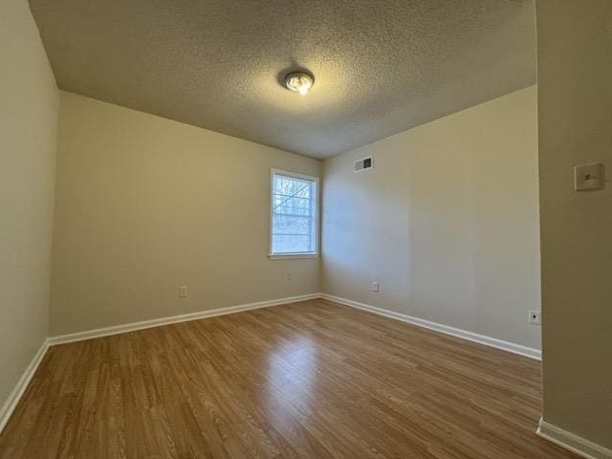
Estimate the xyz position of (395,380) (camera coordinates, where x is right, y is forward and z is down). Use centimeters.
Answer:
(63, 179, 107)

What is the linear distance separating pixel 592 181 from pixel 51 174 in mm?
3783

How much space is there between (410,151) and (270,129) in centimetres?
180

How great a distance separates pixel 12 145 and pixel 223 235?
2161mm

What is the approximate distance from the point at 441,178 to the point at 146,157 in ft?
11.0

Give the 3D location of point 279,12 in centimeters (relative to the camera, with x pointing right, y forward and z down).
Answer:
(-16, 155, -133)

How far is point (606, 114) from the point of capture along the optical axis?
115 cm

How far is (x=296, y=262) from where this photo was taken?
4.13 meters

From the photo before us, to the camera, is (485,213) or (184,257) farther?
(184,257)

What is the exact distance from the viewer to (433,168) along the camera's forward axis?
293cm

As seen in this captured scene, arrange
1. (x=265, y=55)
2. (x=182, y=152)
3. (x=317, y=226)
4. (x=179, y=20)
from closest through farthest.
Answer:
(x=179, y=20)
(x=265, y=55)
(x=182, y=152)
(x=317, y=226)

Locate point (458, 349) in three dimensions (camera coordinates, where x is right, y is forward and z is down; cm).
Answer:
(140, 232, 110)

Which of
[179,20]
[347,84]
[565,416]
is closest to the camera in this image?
[565,416]

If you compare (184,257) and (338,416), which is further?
(184,257)

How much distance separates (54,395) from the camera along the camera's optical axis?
5.22ft

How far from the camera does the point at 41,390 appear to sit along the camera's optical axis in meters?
1.64

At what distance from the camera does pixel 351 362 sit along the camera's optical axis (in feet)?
6.78

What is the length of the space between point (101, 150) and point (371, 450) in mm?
3354

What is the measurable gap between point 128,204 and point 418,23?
3.06 m

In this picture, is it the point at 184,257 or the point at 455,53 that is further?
the point at 184,257

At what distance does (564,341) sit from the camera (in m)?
1.25

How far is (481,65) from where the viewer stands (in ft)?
6.54

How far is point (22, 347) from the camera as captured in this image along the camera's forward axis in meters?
1.68
